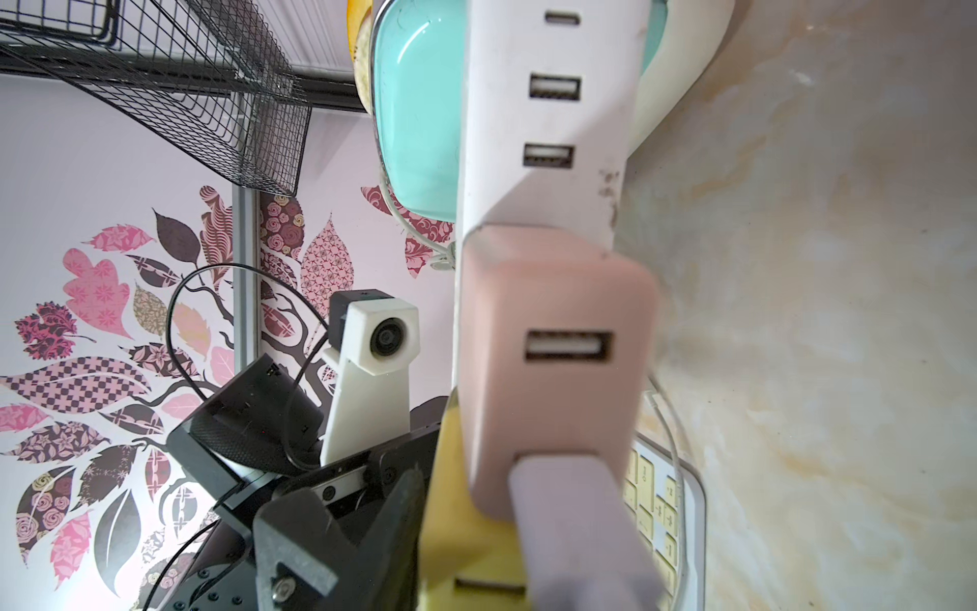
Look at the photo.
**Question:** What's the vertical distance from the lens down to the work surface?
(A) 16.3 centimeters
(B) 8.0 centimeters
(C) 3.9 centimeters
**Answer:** (A) 16.3 centimeters

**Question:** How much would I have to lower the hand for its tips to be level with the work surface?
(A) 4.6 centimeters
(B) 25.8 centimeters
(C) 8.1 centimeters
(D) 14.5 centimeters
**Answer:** (D) 14.5 centimeters

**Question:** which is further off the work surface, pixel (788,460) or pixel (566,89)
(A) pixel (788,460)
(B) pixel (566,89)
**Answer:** (B) pixel (566,89)

